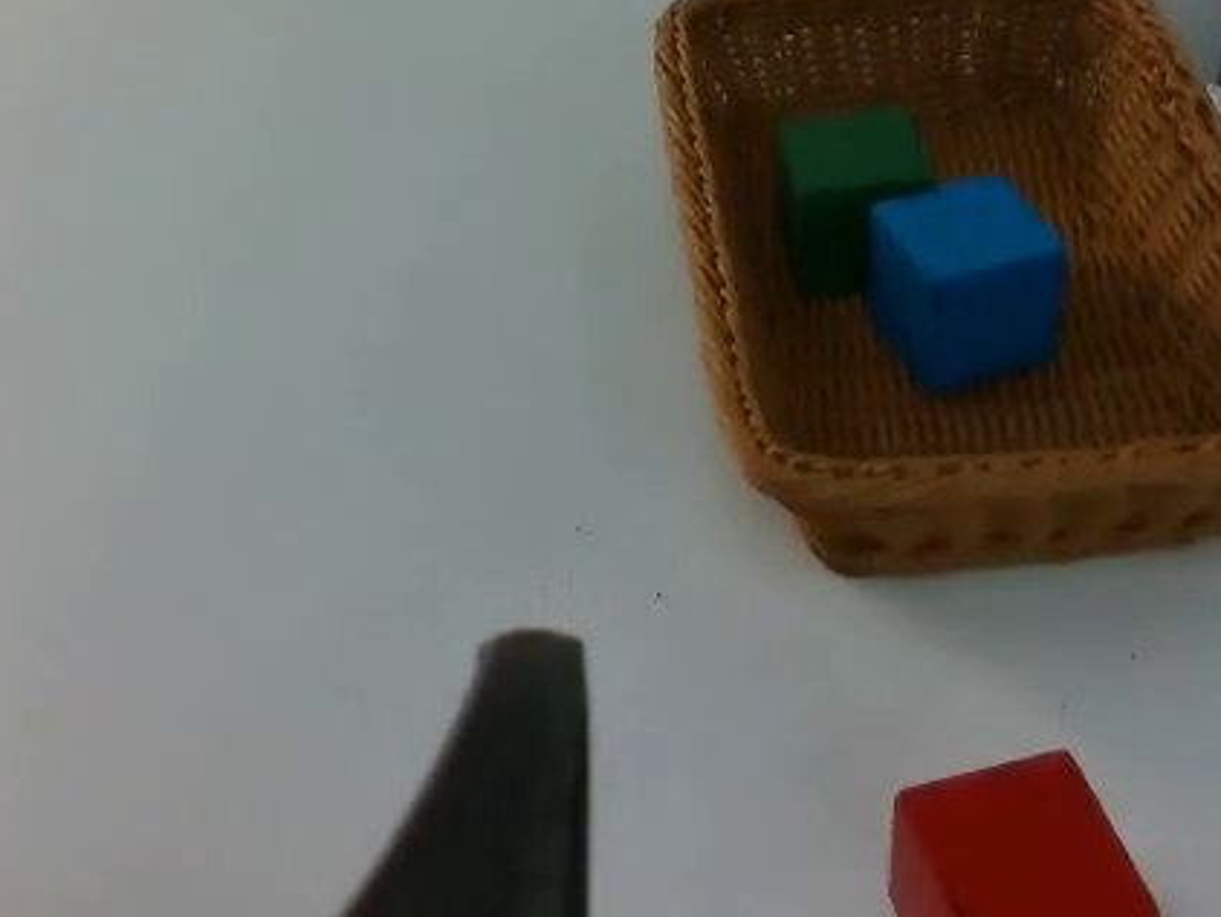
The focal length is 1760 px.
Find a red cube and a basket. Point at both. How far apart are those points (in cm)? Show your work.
Red cube: pixel (1017, 843), depth ≈ 44.4 cm
Basket: pixel (964, 496), depth ≈ 51.6 cm
Offset across the image ≈ 7.8 cm
Depth offset = 51.6 - 44.4 = 7.2 cm
Distance = sqrt(offset across the image^2 + depth offset^2) = sqrt(7.8^2 + 7.2^2) = 10.6 cm
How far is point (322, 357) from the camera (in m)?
0.68
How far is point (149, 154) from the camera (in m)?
0.80
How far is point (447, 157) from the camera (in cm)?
77.3
